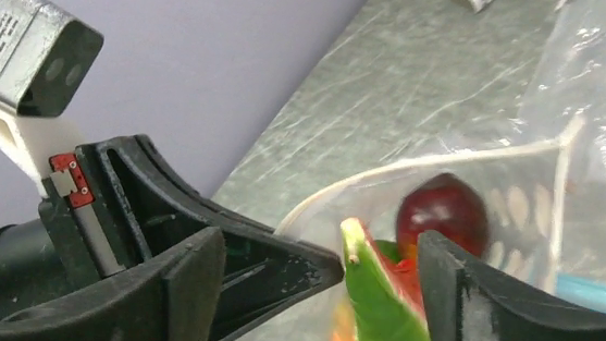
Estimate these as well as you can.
[INFO] range to the watermelon slice near (387,301) from gripper tips (inches): 2.5
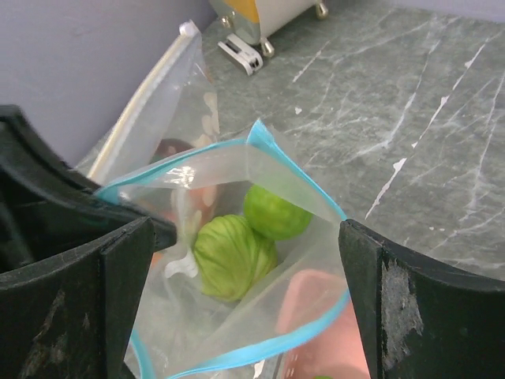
[INFO] range to the green food ball near (245,246) from gripper tips (inches): 6.8
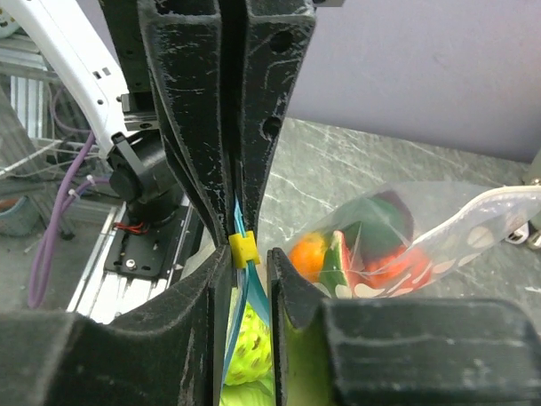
[INFO] range to the green food ball near (251,362) from gripper tips (inches): 4.6
